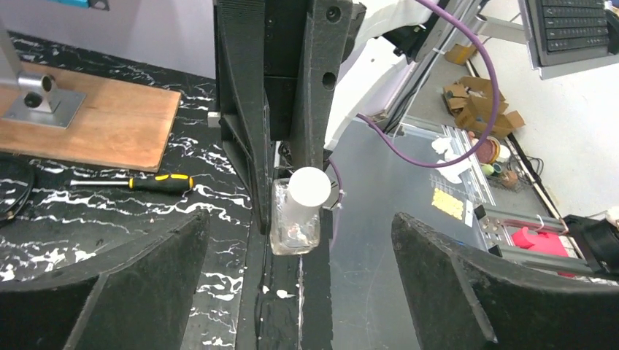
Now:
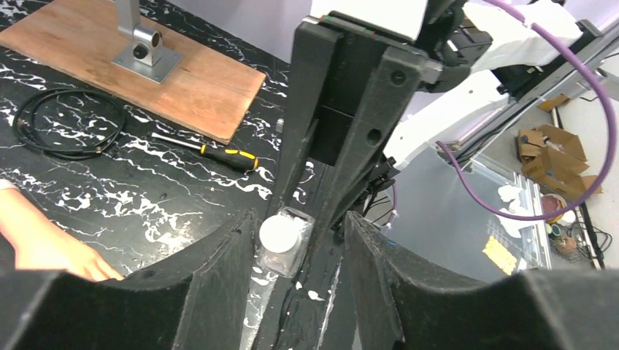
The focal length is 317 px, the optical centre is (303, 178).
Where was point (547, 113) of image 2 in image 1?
[462, 66]
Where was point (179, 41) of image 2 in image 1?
[78, 79]
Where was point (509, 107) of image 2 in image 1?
[417, 67]
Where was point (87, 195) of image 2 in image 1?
[9, 267]
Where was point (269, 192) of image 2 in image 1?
[213, 207]
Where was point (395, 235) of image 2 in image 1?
[349, 213]
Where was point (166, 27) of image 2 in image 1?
[59, 68]
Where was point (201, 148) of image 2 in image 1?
[129, 182]
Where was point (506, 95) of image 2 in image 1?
[403, 56]
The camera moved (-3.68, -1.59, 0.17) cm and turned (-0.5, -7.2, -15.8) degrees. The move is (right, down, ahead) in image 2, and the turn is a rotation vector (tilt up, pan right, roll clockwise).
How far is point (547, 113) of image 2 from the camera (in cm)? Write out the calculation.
Same point in image 1: (462, 66)
Lens distortion: small
Corrected for the turn = (462, 66) rotated by (0.5, 7.2, 15.8) degrees = (544, 111)
Parallax in x = 544 − 547 = -3 px, too small to triangulate
Estimated depth ≈ 302.6 cm
